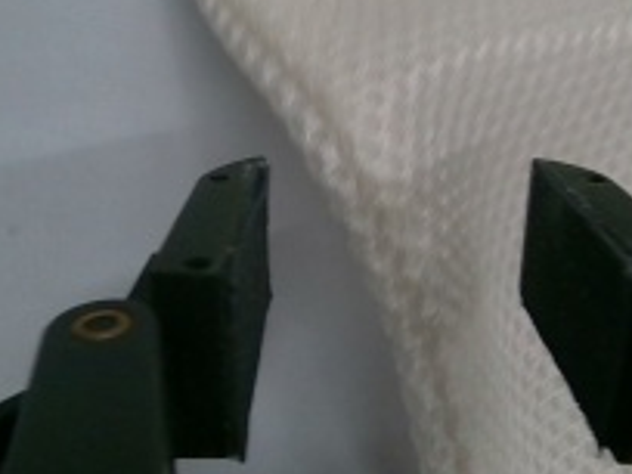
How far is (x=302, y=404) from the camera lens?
0.139 meters

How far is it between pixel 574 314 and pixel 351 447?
6.6cm

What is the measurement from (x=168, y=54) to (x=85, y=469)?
0.382 feet

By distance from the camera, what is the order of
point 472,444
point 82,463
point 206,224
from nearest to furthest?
point 82,463
point 206,224
point 472,444

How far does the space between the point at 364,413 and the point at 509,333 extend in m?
0.037

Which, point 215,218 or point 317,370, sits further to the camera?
point 317,370

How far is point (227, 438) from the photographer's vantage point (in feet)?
0.264

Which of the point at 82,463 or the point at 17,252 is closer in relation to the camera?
the point at 82,463

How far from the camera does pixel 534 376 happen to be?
14.7 centimetres

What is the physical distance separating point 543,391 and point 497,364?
12 mm

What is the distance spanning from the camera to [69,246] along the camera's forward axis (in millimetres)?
135

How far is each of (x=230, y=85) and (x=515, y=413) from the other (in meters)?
0.097

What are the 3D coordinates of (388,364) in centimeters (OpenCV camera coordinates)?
(1.5, 2.6, 14.2)

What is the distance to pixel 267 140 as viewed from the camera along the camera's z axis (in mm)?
155

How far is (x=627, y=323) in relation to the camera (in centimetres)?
7.4

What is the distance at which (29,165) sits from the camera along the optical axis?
0.137m

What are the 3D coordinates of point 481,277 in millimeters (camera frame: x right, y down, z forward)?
(37, 9, 148)

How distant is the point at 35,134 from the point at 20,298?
0.034m

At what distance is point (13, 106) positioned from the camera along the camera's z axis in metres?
0.140

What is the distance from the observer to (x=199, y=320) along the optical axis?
3.03 inches

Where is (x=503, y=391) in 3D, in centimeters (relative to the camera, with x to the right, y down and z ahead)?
(4.0, 3.3, 14.3)

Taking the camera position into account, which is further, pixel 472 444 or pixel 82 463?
pixel 472 444

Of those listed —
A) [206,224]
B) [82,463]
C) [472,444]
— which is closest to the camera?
[82,463]
